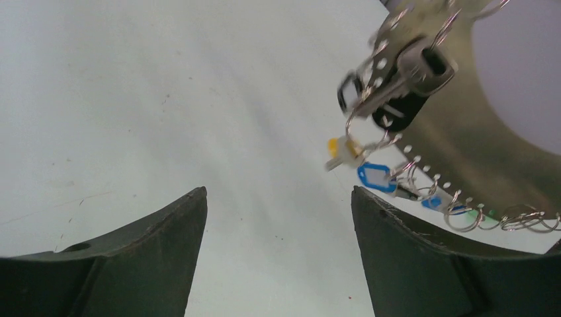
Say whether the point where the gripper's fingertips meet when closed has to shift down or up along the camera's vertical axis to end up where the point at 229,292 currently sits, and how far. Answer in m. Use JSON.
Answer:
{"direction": "down", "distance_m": 0.116}

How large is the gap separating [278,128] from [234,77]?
107 millimetres

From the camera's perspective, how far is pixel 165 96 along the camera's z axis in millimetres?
376

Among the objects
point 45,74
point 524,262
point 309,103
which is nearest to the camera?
point 524,262

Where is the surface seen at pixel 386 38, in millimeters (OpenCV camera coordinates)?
(49, -57, 133)

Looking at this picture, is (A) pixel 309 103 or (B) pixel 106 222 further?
(A) pixel 309 103

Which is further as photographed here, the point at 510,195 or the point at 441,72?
the point at 510,195

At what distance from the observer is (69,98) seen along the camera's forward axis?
328 mm

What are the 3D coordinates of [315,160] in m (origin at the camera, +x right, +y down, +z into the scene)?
(0.047, 0.002, 0.411)

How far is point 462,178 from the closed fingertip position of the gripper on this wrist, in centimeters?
11.7

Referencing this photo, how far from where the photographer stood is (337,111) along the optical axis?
481mm

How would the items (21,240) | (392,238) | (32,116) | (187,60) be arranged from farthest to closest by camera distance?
(187,60) > (32,116) > (21,240) > (392,238)

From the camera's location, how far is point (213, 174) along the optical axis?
0.345 meters

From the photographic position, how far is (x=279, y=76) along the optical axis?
1.552 feet

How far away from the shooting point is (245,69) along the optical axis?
453 mm

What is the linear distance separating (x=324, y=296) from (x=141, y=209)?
22.2 centimetres

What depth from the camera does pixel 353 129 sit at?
18.54 inches

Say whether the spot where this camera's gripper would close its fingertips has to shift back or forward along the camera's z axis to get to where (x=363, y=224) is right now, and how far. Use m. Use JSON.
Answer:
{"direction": "back", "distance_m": 0.020}

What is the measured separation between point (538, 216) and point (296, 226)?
8.99 inches

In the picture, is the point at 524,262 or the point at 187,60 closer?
the point at 524,262

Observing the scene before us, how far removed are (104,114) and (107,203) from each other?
0.113 metres

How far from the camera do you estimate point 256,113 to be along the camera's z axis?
1.365 feet

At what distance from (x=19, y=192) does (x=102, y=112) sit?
115 mm

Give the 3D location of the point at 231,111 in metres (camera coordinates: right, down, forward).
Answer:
(-0.071, -0.067, 0.402)

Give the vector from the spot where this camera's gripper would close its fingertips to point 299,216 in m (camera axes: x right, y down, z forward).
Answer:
(0.023, 0.054, 0.207)

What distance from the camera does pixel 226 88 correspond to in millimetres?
420

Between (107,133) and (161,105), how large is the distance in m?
0.074
